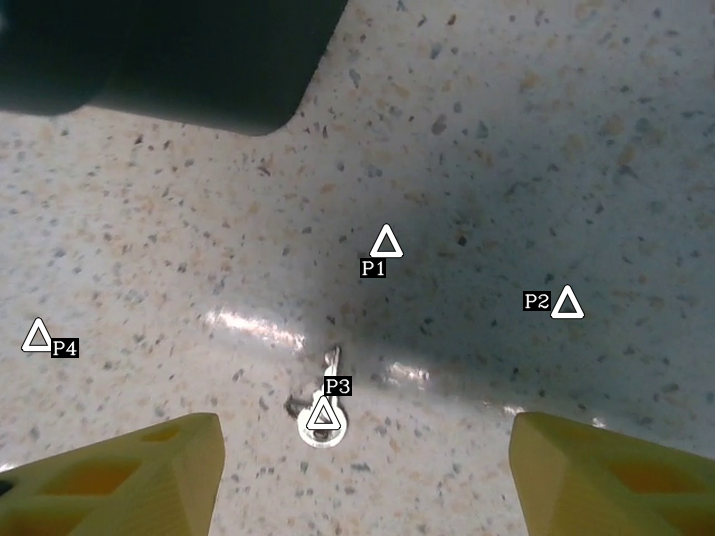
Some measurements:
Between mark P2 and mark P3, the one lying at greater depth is mark P3.
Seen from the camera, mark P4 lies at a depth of 148 mm.
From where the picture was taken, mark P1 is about 111 mm away.
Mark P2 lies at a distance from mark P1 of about 46 mm.
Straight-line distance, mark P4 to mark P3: 104 mm.
